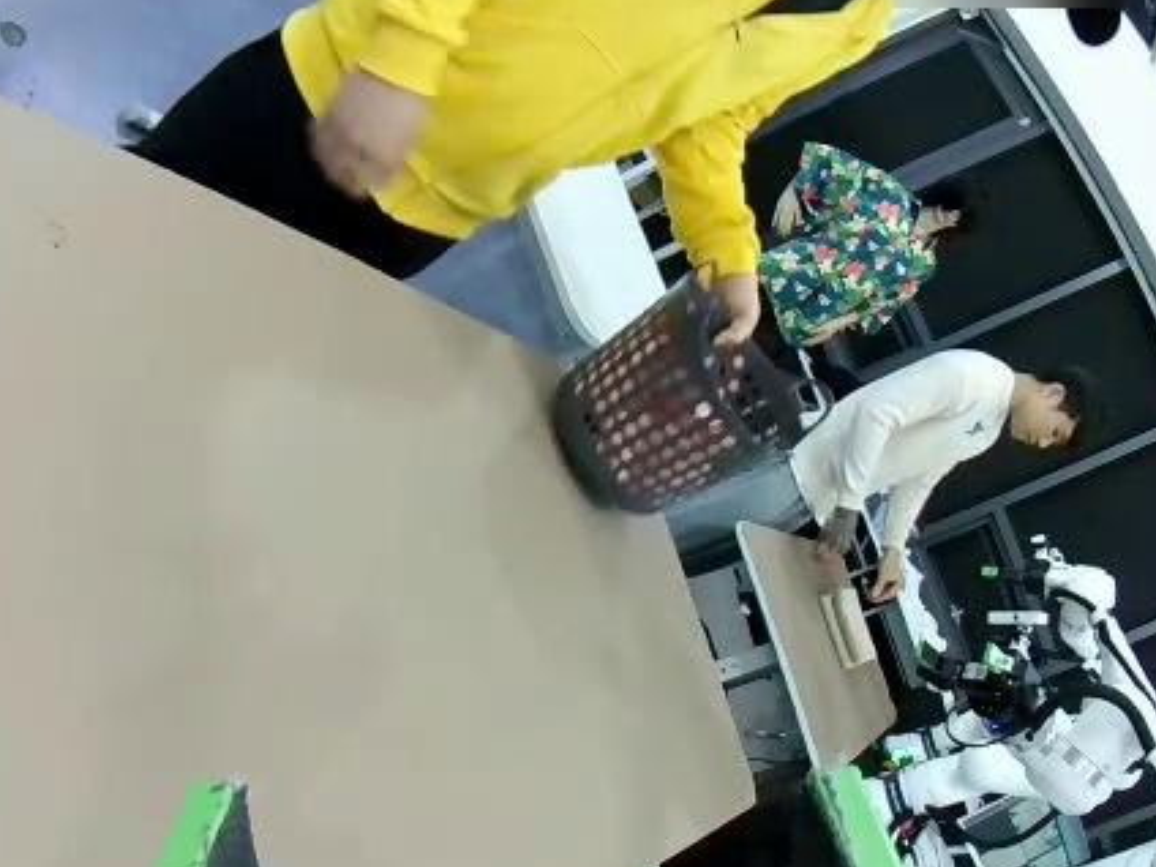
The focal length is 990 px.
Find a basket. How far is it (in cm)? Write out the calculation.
Location: (663, 415)
Endpoints: (613, 340), (722, 479)
Size in the image = sqrt((722 - 613)^2 + (479 - 340)^2) = 177 px
True size ≈ 19.2 cm
Distance from the camera = focal length * true size / size in the image = 990 * 19.2 / 177 = 107.4 cm
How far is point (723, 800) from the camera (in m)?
1.122
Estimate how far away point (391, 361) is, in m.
0.839
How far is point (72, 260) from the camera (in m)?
0.543
